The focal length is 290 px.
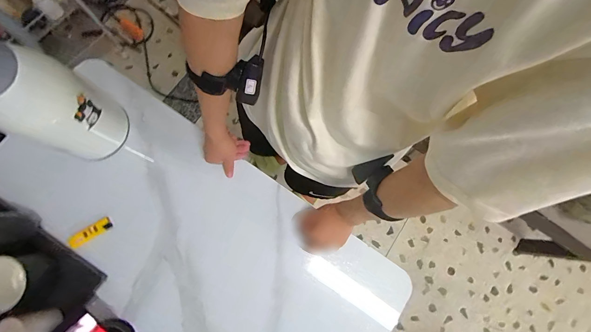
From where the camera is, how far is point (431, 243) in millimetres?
1387

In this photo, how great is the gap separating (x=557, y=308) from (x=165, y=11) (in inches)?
99.29

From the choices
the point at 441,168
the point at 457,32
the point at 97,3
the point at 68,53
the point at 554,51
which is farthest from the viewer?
the point at 97,3

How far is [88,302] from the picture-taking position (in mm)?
548

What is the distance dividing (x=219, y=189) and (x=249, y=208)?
3.06 inches

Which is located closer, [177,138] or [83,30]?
[177,138]

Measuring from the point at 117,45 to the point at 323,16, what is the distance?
1659 mm

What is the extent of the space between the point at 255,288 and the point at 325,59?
0.485 meters

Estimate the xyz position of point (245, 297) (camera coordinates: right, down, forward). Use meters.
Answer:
(-0.102, 0.272, 0.589)

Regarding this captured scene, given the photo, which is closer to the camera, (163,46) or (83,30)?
(83,30)

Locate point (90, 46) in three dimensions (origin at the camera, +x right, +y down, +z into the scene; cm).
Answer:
(-100.7, -58.8, 140.8)

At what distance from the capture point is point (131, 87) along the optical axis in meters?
0.687

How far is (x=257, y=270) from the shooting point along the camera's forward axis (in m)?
0.606

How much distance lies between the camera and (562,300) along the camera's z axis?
1.345 meters

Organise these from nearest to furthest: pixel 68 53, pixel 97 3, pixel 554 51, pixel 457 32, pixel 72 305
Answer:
1. pixel 554 51
2. pixel 457 32
3. pixel 72 305
4. pixel 68 53
5. pixel 97 3

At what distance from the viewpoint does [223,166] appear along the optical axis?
2.058ft

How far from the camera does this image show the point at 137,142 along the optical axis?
2.077ft

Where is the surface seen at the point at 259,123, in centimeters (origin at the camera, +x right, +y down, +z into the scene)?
(-7.1, -8.3, 56.7)

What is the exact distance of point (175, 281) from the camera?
57.6 centimetres

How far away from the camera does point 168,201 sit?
61.4cm

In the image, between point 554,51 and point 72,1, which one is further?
point 72,1

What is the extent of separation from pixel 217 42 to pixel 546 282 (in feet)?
5.862

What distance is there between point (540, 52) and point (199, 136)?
0.596m
